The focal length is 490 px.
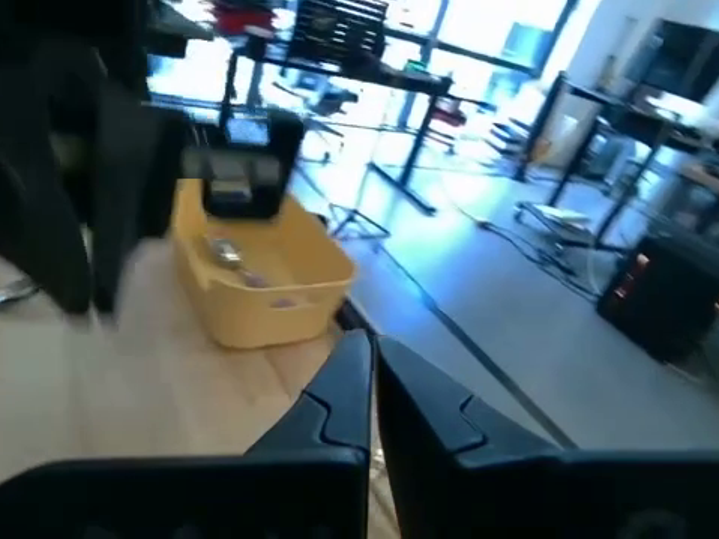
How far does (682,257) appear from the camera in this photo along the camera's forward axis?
2.421 m

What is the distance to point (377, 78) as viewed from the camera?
2.481 m

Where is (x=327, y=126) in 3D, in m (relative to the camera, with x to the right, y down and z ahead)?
(-0.242, -1.072, 3.650)

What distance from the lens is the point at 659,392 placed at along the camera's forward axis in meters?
2.285

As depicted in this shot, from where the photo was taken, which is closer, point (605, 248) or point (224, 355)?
point (224, 355)

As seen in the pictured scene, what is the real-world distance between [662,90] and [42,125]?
11.154 feet

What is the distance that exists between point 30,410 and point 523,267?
9.617 feet

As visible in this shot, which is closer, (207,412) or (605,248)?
(207,412)

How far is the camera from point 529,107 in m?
4.791

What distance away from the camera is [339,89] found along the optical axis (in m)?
3.415

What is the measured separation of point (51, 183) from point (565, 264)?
131.55 inches

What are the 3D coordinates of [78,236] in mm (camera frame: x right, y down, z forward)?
(-72, -9, 121)

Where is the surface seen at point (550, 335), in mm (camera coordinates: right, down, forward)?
(925, 322, 2413)

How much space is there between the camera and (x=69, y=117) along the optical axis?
0.517 feet

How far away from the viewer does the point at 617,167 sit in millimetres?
4120

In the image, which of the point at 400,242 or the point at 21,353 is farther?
the point at 400,242

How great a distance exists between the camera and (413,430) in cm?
7.3

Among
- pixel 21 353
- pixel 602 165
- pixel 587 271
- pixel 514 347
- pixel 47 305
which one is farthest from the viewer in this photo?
pixel 602 165

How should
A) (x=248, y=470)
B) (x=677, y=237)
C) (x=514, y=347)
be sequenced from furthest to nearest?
(x=677, y=237) → (x=514, y=347) → (x=248, y=470)

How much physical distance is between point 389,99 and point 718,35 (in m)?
1.962

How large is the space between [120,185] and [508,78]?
5192mm

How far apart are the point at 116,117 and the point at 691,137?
3.525m

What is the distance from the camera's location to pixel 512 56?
4.710 m
